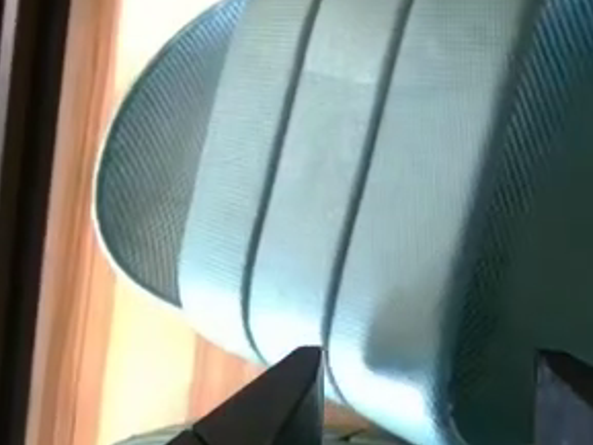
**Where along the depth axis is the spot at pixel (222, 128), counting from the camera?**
14.0 centimeters

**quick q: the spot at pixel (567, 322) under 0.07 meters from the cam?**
No

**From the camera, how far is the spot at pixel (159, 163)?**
17.0 centimeters

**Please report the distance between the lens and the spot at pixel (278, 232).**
12.7 centimeters

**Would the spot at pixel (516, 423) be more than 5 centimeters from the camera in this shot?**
Yes

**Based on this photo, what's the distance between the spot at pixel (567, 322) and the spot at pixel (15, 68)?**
20.9 centimeters

